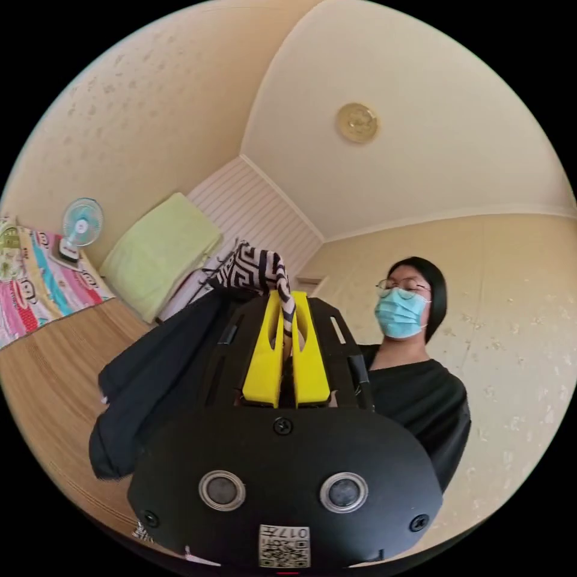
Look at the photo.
Do you think the point at x=290, y=207 or the point at x=208, y=245 is closer to the camera? Reply in plain English. Checking the point at x=290, y=207 against the point at x=208, y=245, the one with less depth is the point at x=208, y=245.
Guess how far the point at x=290, y=237 is from the lens. Reply in plain English. The point at x=290, y=237 is at a depth of 9.8 feet.
Calculate the distance from the point at x=237, y=170 to the point at x=208, y=245. Reply in plain English. A straight line from the point at x=237, y=170 to the point at x=208, y=245 would be 5.0 feet long.
How far are the point at x=290, y=207 and the point at x=146, y=241 from each other? Reply in plain English. Between the point at x=290, y=207 and the point at x=146, y=241, the distance is 7.9 feet.
Of the point at x=237, y=170 and the point at x=146, y=241, which has the smaller depth? Reply in plain English. Of the point at x=237, y=170 and the point at x=146, y=241, the camera is closer to the point at x=146, y=241.
What depth does the camera see the point at x=262, y=236 at? Reply in plain English. The camera sees the point at x=262, y=236 at a depth of 9.2 feet.
Can you tell how far the point at x=225, y=257 is from the camera? Reply in plain English. The point at x=225, y=257 is at a depth of 8.3 feet.
Can you measure the point at x=262, y=236 to the point at x=225, y=257? Reply in plain English. The Euclidean distance from the point at x=262, y=236 to the point at x=225, y=257 measures 2.4 feet.
